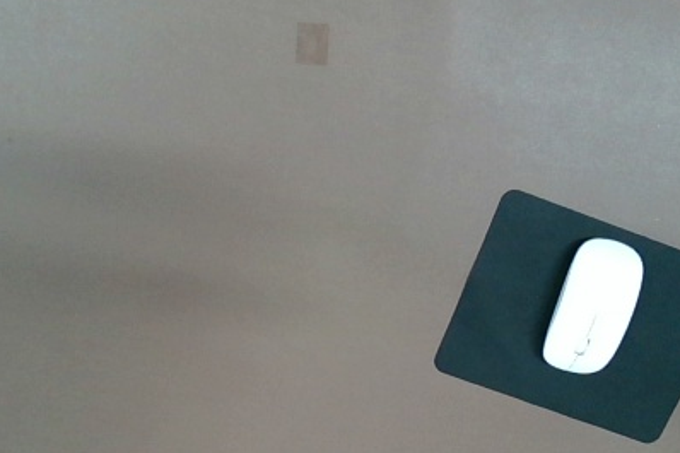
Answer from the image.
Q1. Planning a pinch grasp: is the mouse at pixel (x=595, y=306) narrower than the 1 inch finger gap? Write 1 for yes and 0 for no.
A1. 0

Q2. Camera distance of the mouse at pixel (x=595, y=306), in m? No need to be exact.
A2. 0.52

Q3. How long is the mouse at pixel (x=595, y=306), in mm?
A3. 111

